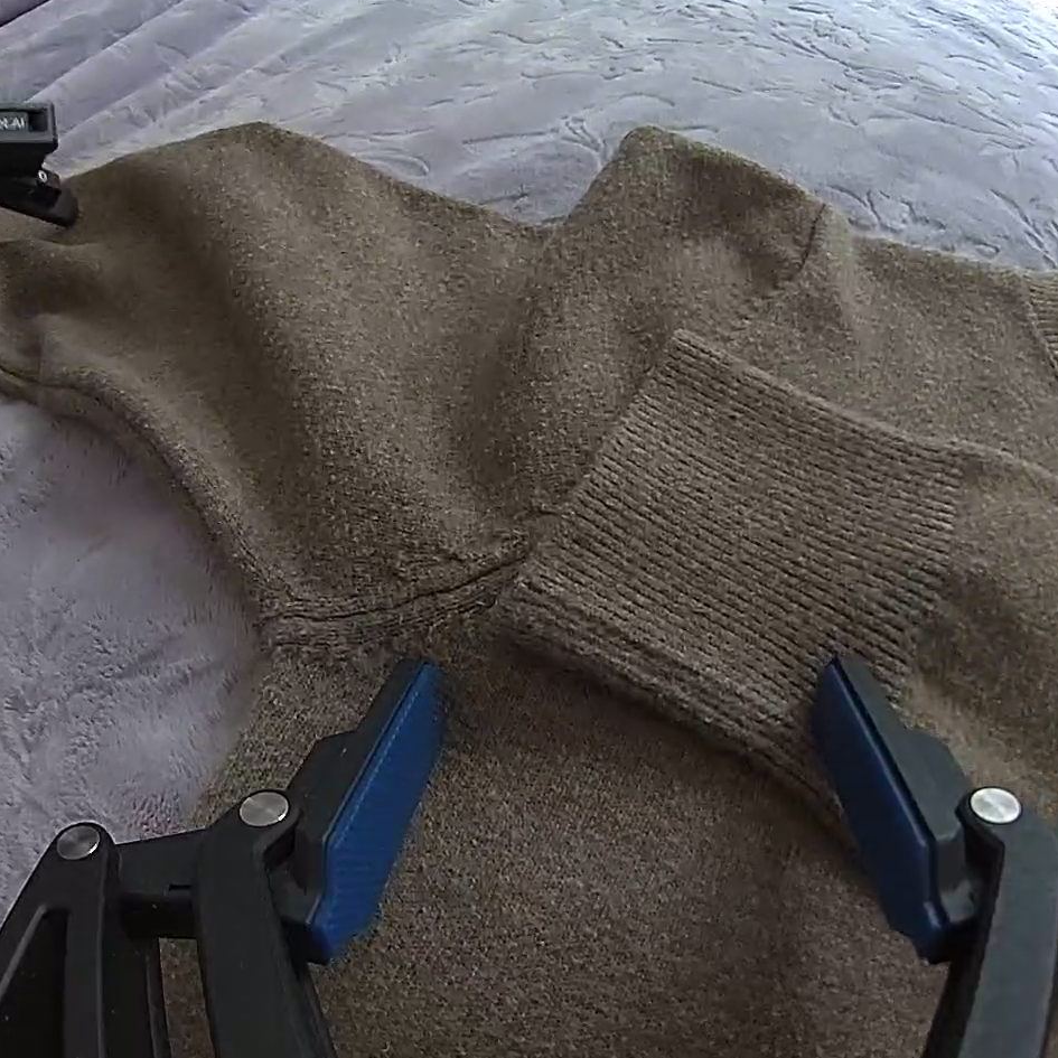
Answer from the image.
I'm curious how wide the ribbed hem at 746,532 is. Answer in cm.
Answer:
7.2 centimeters
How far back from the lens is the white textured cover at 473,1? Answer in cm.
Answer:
35.3 centimeters
